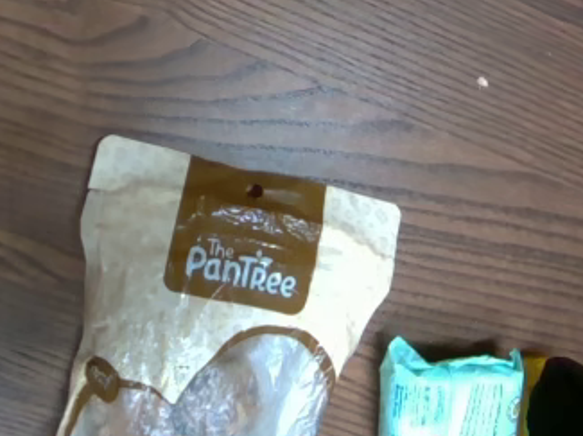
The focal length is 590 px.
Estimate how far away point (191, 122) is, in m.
0.292
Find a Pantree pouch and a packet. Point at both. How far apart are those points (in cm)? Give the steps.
Pantree pouch: at (241, 257), depth: about 27.0 cm
Packet: at (452, 401), depth: about 28.9 cm
Difference in the image plane: about 13.0 cm
Depth difference = 28.9 - 27.0 = 1.9 cm
Distance = sqrt(difference in the image plane^2 + depth difference^2) = sqrt(13.0^2 + 1.9^2) = 13.1 cm
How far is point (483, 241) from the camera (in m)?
0.317
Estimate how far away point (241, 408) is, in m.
0.275
